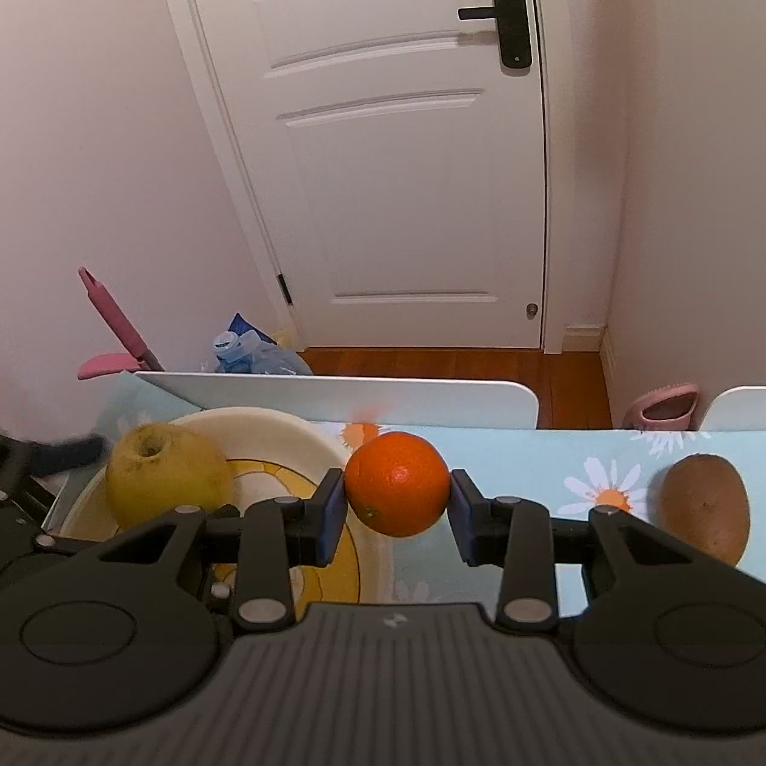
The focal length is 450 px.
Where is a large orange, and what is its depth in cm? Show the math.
Position in the image: (395, 480)
Edges: (373, 438), (422, 531)
Apparent span = √((422 − 373)² + (531 − 438)²) = 105 px
Physical span ≈ 3.1 cm
Depth = focal length × physical span ÷ apparent span = 450 × 3.1 ÷ 105 = 13.3 cm
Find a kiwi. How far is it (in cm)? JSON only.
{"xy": [705, 509], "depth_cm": 16.7}
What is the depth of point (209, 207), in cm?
103.7
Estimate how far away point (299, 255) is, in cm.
123.9
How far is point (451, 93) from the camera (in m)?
0.84
